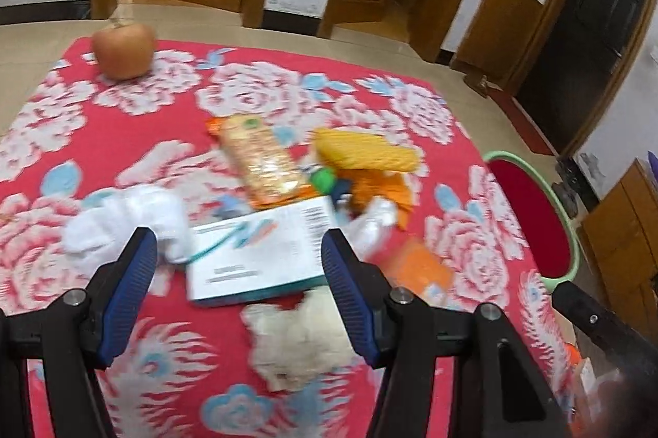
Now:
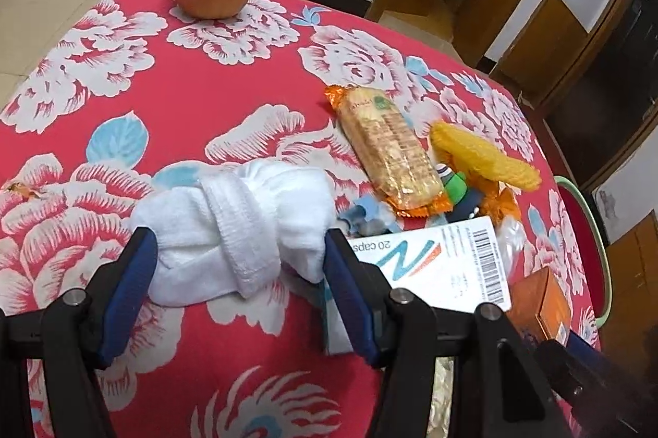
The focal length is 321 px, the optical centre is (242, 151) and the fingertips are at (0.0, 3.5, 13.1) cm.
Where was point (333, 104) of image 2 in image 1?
[216, 131]
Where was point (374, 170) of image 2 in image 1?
[245, 177]
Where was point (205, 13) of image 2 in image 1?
[122, 76]
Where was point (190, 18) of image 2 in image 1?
[112, 81]
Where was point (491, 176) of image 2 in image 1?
[349, 166]
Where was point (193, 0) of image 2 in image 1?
[109, 69]
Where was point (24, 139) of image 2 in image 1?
[1, 186]
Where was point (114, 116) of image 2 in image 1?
[59, 164]
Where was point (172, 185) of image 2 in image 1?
[90, 206]
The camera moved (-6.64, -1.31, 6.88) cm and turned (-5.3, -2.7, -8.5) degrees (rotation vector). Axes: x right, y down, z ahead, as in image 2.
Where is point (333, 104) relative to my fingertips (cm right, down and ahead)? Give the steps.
In image 1: (216, 131)
Lens distortion: small
Without the rotation = (216, 131) rotated by (5.3, 2.7, 8.5) degrees = (236, 99)
Shift in x = 236 - 333 = -97 px
Pixels from centre = 236 - 242 = -6 px
Depth = (focal length × move right - pixels from centre × move ahead) / shift = (321 × (-6.64) - (-6) × 6.88) / (-97) = (-2131.44 - (-41.28)) / (-97) = -2090.16 / (-97) = 21.5 cm
Right of the camera ≈ 6.3 cm
Down from the camera ≈ -3.2 cm
From the fingertips = (right, down, depth) - fingertips = (6.3, -3.2, 21.5) - (0.0, 3.5, 13.1) = (6.3, -6.7, 8.4) cm
Would the fingertips close on that exact spot? no
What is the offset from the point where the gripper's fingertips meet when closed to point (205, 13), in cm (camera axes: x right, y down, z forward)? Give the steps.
In image 1: (122, 76)
Lens distortion: too large to triangulate
Depth ≈ 23.8 cm
Right of the camera ≈ -3.0 cm
Down from the camera ≈ -11.0 cm
From the fingertips = (right, down, depth) - fingertips = (-3.0, -11.0, 23.8) - (0.0, 3.5, 13.1) = (-3.0, -14.5, 10.7) cm
Would the fingertips close on that exact spot? no
